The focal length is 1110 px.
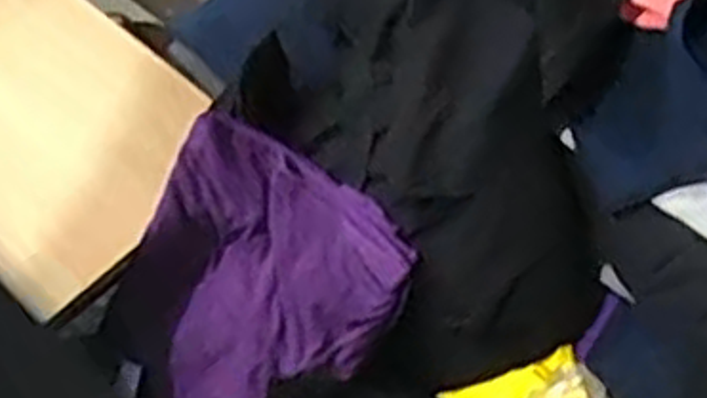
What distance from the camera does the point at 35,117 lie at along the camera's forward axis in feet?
3.731

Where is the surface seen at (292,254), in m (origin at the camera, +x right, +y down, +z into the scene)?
(-0.053, 0.048, 0.969)

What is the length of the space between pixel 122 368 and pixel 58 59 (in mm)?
347

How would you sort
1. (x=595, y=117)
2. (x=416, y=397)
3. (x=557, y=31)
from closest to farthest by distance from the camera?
(x=557, y=31) < (x=595, y=117) < (x=416, y=397)

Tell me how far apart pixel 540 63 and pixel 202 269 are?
1.236ft

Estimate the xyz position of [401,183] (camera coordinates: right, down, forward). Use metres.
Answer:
(0.039, -0.013, 0.918)

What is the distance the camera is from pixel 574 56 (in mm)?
795

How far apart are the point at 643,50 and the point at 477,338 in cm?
30.0

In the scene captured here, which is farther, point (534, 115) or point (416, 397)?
point (416, 397)

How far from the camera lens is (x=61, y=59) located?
116.8 centimetres

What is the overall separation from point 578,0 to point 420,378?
367 mm

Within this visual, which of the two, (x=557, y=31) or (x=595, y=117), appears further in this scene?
(x=595, y=117)

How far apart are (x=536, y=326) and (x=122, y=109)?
1.557 feet

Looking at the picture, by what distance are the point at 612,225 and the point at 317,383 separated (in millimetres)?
286

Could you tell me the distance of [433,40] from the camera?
849mm

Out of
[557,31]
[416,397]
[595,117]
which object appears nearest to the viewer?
[557,31]

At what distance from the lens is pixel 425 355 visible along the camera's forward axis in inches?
38.37

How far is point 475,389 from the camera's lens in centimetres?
97.6

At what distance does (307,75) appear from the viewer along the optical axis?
1023 millimetres

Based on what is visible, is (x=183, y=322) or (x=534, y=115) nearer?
(x=534, y=115)

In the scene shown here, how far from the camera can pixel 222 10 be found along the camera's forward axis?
1.205 meters

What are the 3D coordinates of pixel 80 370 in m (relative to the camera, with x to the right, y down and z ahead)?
(-0.250, 0.158, 1.024)

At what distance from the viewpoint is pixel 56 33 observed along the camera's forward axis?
118.0 cm
